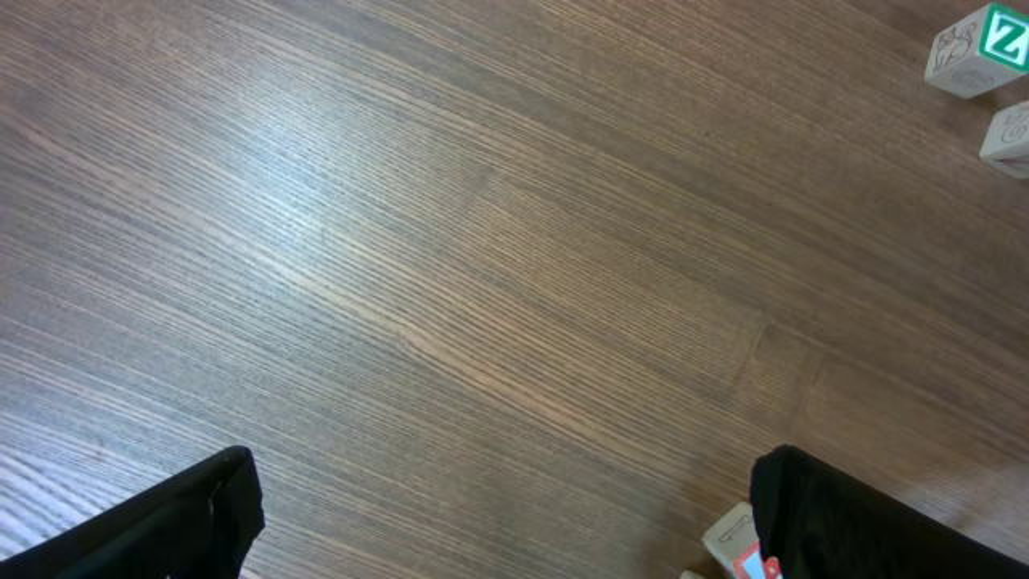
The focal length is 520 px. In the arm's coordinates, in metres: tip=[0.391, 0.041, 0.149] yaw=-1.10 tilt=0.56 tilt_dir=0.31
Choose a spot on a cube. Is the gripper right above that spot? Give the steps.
Cube: pixel (981, 49)
Where the gripper would land: (480, 391)
Error right in the picture: about 0.249 m
Error up in the picture: about 0.173 m
Picture right, in the arm's axes = (cos(yaw), sin(yaw)) = (cos(-1.10), sin(-1.10)) = (0.454, -0.891)
Picture up, in the arm's axes = (-sin(yaw), cos(yaw)) = (0.891, 0.454)
Move = error right * picture right + error up * picture up = 0.249 * (0.454, -0.891) + 0.173 * (0.891, 0.454) = (0.267, -0.143) m
New position = tip + move = (0.391, 0.041) + (0.267, -0.143) = (0.658, -0.102) m
Length of the move = sqrt(0.267^2 + (-0.143)^2) = 0.303 m
Lined up (within 0.02 m)? 0.303 >= 0.02, so no
